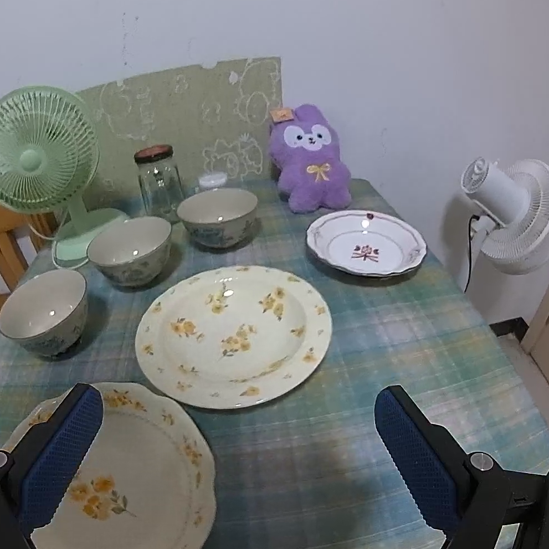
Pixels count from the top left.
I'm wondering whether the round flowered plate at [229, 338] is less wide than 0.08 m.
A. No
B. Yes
A
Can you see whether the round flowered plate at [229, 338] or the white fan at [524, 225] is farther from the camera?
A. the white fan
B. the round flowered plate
A
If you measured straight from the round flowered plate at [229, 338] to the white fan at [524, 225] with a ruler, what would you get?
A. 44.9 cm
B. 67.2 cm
B
